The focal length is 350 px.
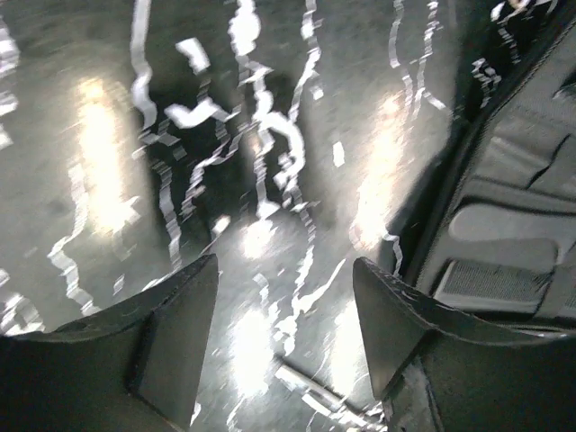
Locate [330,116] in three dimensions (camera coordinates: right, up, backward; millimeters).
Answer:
(17, 42, -145)

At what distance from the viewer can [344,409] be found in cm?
23.5

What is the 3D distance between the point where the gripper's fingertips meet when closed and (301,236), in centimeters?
2.3

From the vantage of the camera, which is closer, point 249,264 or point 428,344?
point 428,344

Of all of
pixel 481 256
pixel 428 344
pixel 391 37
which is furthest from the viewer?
pixel 481 256

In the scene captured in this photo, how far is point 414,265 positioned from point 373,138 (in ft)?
0.241

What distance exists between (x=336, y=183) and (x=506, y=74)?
3.56 inches

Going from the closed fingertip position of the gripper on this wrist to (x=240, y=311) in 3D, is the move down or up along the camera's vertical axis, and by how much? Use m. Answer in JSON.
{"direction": "down", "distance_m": 0.028}

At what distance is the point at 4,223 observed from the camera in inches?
5.21

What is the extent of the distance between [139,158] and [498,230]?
176 mm

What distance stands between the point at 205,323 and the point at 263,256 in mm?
47

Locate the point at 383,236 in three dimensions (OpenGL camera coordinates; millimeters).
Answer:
(48, -9, -179)

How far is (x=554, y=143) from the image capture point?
16.6 centimetres

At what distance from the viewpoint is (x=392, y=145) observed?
15.8 centimetres

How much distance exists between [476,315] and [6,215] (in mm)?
234

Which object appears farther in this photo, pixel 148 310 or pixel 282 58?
pixel 282 58

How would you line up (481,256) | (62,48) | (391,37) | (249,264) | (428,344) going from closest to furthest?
1. (428,344)
2. (62,48)
3. (391,37)
4. (249,264)
5. (481,256)

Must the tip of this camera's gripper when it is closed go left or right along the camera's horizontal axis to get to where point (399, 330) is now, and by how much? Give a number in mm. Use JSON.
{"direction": "right", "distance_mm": 31}

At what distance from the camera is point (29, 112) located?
0.119 meters

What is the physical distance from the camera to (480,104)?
0.523 ft

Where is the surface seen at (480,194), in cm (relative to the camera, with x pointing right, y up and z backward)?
(9.4, 1.2, -17.2)

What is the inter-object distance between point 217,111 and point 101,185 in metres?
0.053

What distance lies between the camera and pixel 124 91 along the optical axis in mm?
123

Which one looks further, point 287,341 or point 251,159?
point 287,341

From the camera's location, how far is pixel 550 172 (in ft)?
0.577

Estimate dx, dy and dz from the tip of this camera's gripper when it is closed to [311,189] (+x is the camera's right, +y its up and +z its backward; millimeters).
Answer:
(12, 33, -8)

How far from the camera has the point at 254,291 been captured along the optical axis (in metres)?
0.174
